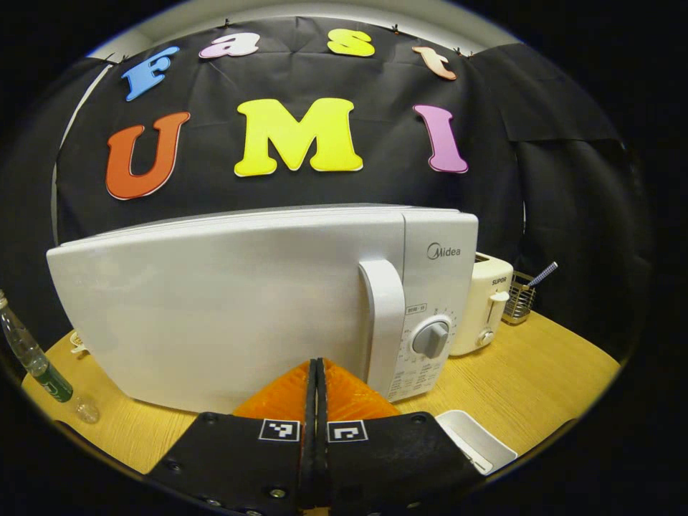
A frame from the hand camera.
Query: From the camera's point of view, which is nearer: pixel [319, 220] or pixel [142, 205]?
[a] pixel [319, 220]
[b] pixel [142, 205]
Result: [a]
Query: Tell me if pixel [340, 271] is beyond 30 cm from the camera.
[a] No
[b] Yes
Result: [a]
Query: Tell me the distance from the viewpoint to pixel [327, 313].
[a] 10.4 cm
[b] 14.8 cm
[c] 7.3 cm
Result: [b]
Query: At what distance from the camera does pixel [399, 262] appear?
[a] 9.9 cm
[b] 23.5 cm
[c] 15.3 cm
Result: [c]
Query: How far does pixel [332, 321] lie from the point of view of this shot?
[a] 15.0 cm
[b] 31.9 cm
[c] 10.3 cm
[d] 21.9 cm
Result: [a]
